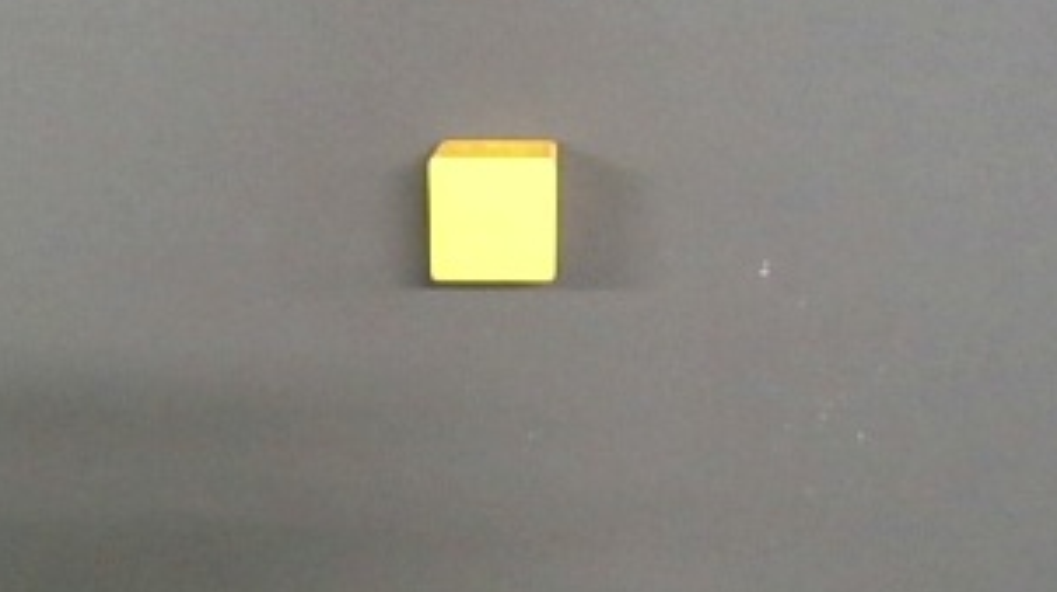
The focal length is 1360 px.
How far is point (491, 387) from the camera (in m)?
0.602
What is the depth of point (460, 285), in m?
0.592
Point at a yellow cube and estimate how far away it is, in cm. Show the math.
Location: (491, 187)
Endpoints: (493, 141), (493, 281)
Apparent span = 281 − 141 = 140 px
Actual span ≈ 5.5 cm
Distance = focal length × actual span ÷ apparent span = 1360 × 5.5 ÷ 140 = 53.4 cm
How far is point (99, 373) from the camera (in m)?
0.609
